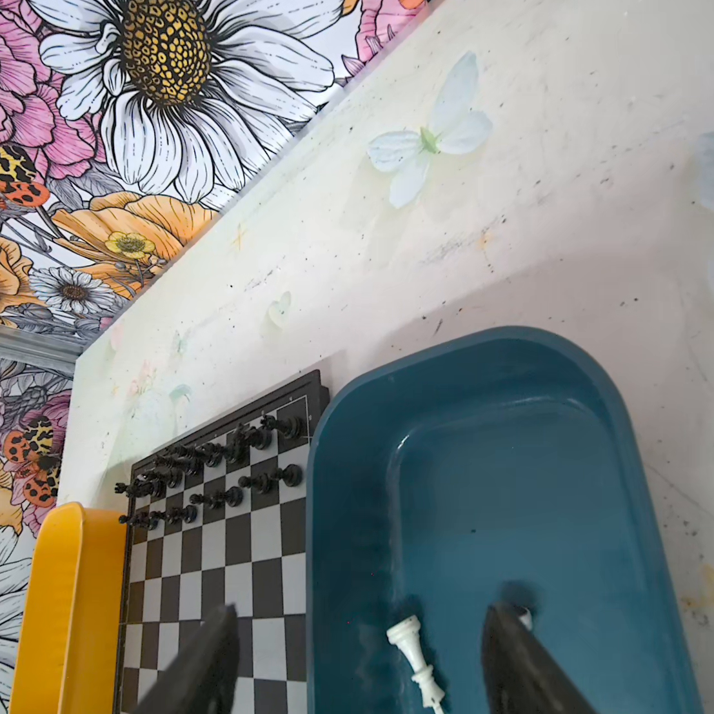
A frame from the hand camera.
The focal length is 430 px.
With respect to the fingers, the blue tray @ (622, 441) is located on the right.
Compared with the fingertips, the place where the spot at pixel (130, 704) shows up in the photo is lower.
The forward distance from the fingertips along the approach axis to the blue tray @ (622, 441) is 2.5 in.
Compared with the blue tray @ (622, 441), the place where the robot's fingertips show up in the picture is lower.
